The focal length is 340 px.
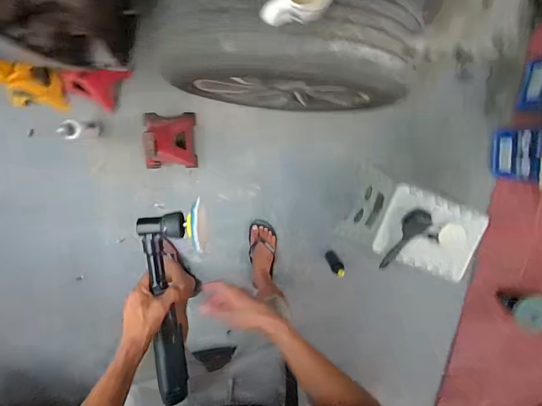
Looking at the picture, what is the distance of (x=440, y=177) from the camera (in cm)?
156.3

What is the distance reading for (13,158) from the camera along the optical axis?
4.005 feet

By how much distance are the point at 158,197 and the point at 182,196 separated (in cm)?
8.8

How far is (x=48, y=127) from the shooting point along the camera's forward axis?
1.205 metres

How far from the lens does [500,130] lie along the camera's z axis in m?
1.217

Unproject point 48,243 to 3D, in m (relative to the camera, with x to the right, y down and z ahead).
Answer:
(-0.859, 0.157, 1.304)

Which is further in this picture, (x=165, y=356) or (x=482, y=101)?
(x=482, y=101)

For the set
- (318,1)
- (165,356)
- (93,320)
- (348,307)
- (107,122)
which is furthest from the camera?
(348,307)

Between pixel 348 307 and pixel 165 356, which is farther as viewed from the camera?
pixel 348 307

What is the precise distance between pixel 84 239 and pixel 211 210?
0.515 meters

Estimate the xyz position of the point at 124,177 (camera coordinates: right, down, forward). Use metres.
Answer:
(-0.545, -0.095, 1.256)

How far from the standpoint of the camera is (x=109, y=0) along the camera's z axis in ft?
2.395

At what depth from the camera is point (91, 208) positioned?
1294 mm

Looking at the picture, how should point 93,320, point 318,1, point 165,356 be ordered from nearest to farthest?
point 318,1 < point 165,356 < point 93,320

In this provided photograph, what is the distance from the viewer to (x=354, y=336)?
1.515 metres

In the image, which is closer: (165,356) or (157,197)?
(165,356)

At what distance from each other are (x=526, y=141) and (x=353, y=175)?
1.854ft

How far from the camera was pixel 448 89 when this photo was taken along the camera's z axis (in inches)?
53.33

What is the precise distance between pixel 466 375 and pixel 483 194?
2.893 feet

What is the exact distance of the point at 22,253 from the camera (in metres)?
1.298

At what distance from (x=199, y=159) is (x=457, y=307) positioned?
1079 mm

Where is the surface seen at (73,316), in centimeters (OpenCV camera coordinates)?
(-76.7, 44.1, 131.4)

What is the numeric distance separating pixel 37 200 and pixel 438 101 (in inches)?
64.63
